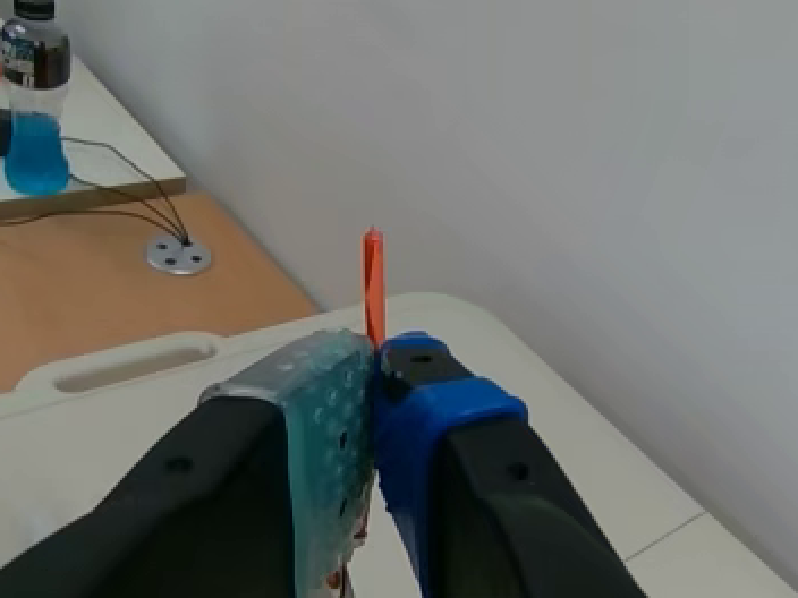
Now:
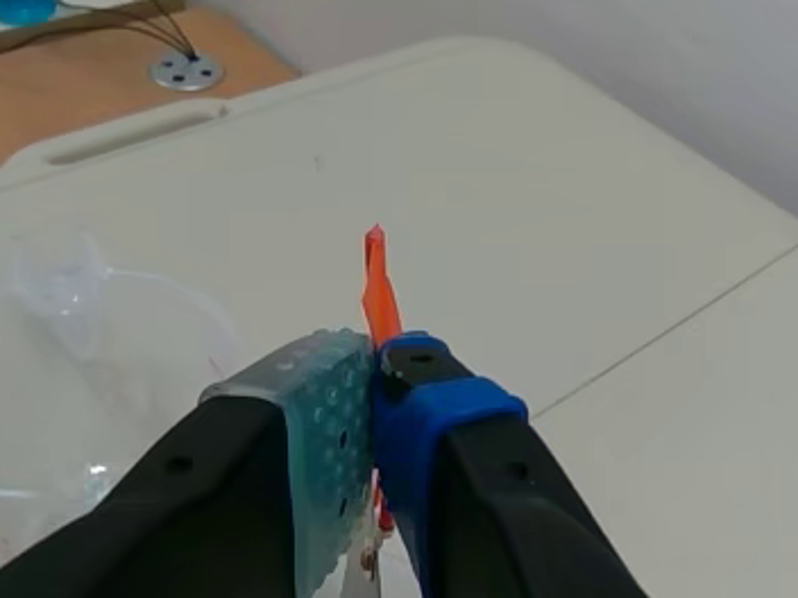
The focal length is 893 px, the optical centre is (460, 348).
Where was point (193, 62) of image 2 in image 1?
[186, 247]
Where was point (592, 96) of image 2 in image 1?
[534, 357]
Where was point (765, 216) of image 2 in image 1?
[668, 487]
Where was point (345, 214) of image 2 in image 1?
hidden
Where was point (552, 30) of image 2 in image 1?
[508, 284]
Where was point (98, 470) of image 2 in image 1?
out of view
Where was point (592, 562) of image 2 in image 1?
on the gripper
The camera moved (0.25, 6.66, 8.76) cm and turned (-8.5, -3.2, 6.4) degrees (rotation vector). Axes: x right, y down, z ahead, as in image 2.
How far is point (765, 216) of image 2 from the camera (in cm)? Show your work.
Match in image 1: (668, 487)
Lens distortion: small
Corrected for the turn = (668, 487) rotated by (8.5, 3.2, -6.4) degrees = (726, 328)
Parallax in y = 328 - 216 = 112 px
Pixels from centre = 328 - 348 = -20 px
Depth = (focal length · move down - pixels from centre · move ahead) / parallax = (893 · 6.66 - (-20) · 8.76) / 112 = (5947.38 - (-175.2)) / 112 = 6122.58 / 112 = 54.7 cm
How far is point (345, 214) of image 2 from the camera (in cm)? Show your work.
Match in image 1: hidden, so can't triangulate
Depth by eye ≈ 47.6 cm
